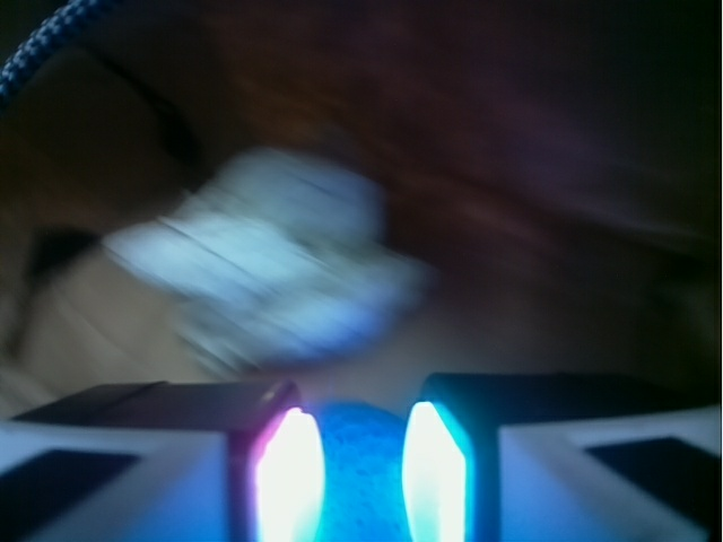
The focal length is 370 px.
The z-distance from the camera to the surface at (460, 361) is 9.2 centimetres.
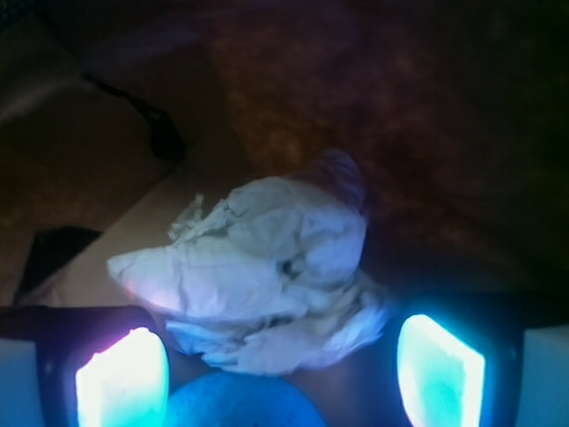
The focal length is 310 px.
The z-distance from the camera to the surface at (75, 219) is 10.0 centimetres.
